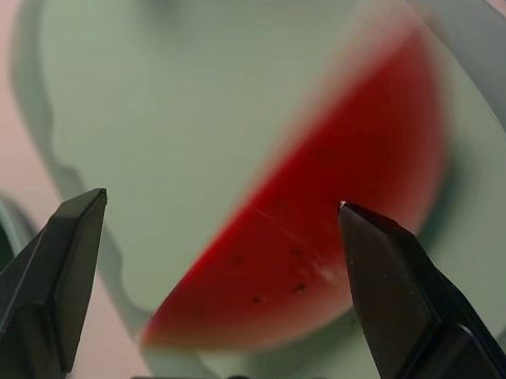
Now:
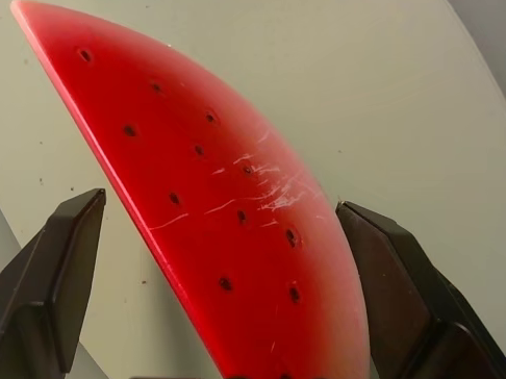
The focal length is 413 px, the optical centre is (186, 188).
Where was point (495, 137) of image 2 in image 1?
[495, 129]
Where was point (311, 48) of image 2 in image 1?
[342, 74]
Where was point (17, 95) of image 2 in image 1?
[115, 130]
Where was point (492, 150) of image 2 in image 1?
[495, 139]
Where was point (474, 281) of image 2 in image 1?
[492, 248]
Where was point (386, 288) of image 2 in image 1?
on the gripper
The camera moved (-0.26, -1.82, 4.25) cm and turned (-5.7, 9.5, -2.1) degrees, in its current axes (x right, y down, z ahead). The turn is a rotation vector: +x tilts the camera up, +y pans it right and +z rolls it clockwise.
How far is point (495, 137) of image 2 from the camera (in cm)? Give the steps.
In image 1: (495, 129)
Lens distortion: small
Corrected for the turn = (495, 129) rotated by (5.7, -9.5, 2.1) degrees = (406, 104)
Shift in x = 406 − 495 = -89 px
Pixels from centre = 406 − 186 = 220 px
Depth = (focal length × move right − pixels from centre × move ahead) ÷ shift = (413 × (-0.26) − 220 × 4.25) ÷ (-89) = (-107.38 − 935) ÷ (-89) = -1042.38 ÷ (-89) = 11.7 cm
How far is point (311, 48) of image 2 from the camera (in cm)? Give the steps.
In image 1: (342, 74)
Lens distortion: small
Corrected for the turn = (342, 74) rotated by (5.7, -9.5, 2.1) degrees = (276, 40)
Shift in x = 276 − 311 = -35 px
Pixels from centre = 276 − 186 = 90 px
Depth = (focal length × move right − pixels from centre × move ahead) ÷ shift = (413 × (-0.26) − 90 × 4.25) ÷ (-35) = (-107.38 − 382.5) ÷ (-35) = -489.88 ÷ (-35) = 14.0 cm
